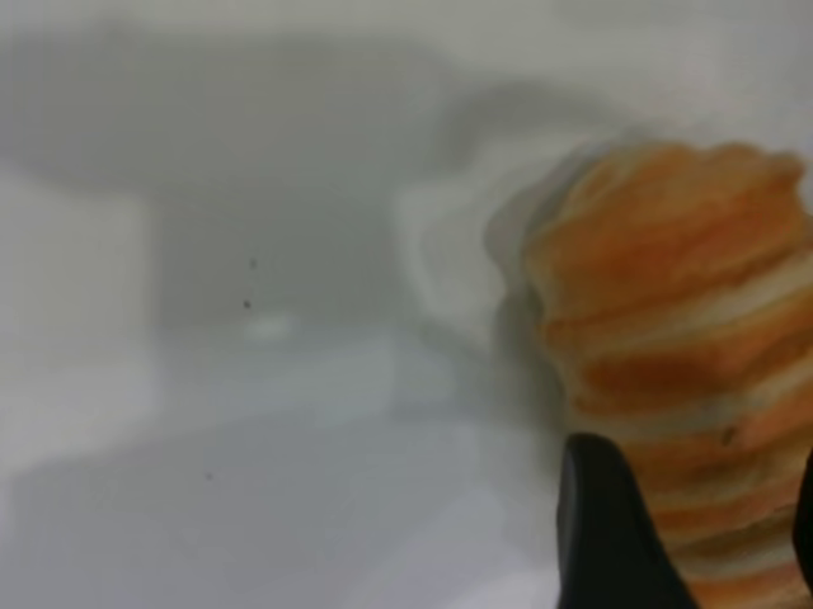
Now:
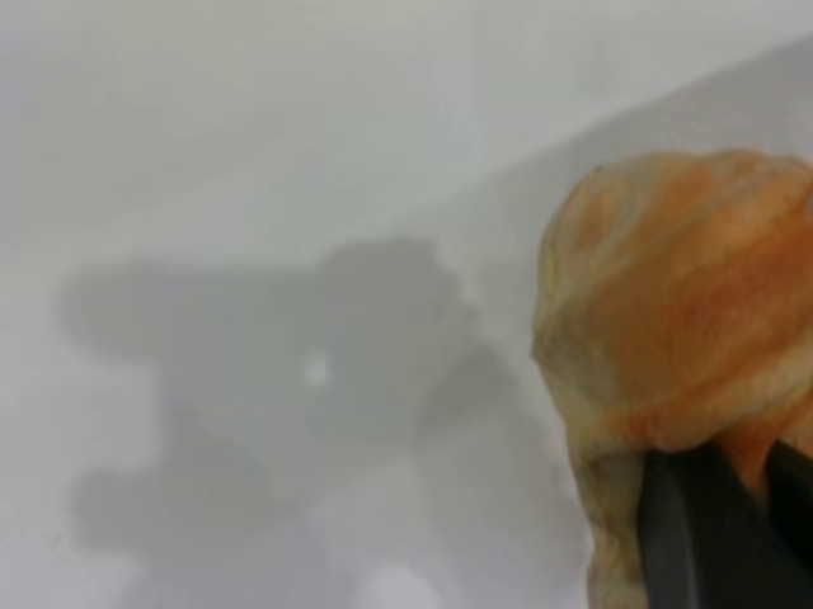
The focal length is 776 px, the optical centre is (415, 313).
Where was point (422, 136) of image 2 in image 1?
out of view
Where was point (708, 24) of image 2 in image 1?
out of view
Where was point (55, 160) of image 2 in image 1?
out of view
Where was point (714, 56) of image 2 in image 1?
out of view
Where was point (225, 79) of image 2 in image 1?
out of view
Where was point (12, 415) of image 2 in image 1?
out of view
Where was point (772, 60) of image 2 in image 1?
out of view
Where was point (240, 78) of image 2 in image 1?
out of view
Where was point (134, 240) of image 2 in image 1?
out of view
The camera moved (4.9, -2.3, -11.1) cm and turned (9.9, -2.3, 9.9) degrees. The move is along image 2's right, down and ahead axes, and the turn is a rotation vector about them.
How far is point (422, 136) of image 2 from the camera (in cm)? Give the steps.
Match in image 1: out of view, so can't triangulate
Estimated depth ≈ 29.5 cm
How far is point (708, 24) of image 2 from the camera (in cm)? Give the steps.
Match in image 1: out of view, so can't triangulate
Estimated depth ≈ 32.3 cm
